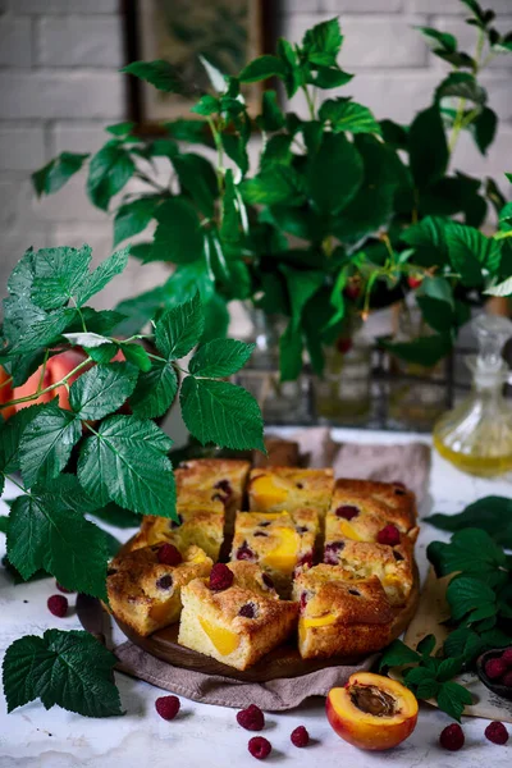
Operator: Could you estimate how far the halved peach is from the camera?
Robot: approximately 1065 mm
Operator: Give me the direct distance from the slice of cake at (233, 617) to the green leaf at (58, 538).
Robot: approximately 142 mm
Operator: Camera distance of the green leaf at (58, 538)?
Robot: approximately 1088 mm
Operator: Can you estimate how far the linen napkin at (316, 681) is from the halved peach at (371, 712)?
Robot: approximately 60 mm
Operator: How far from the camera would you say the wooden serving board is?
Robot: approximately 1119 mm
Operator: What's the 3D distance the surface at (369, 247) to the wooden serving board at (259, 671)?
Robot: approximately 474 mm
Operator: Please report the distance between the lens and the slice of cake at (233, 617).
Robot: approximately 1117 mm
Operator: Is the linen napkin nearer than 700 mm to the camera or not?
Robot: nope
